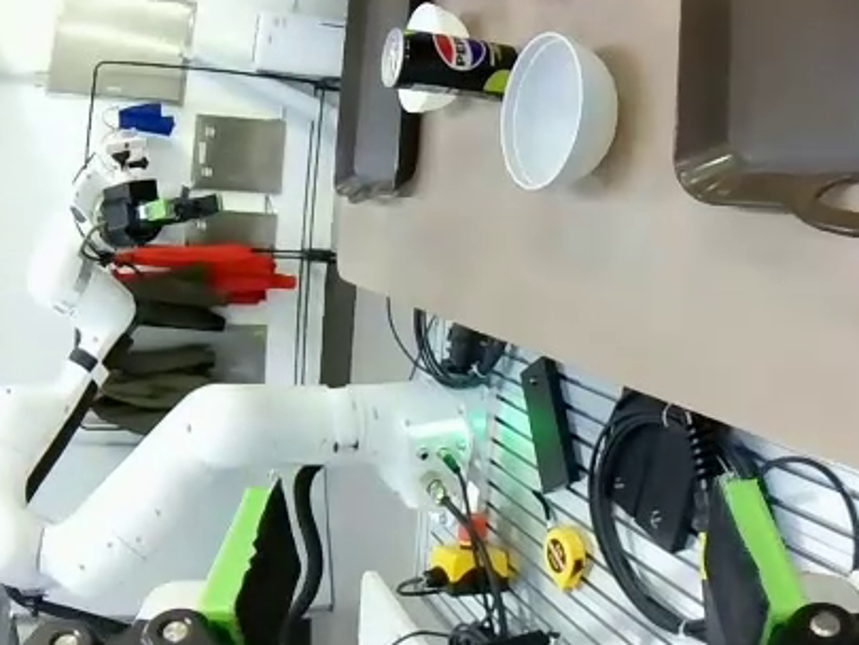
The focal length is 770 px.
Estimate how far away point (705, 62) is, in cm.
42.3
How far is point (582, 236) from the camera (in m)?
0.567
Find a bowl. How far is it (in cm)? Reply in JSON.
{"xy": [548, 90], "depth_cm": 57.7}
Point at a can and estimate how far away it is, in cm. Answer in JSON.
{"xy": [425, 62], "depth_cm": 61.5}
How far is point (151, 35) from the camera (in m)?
3.571
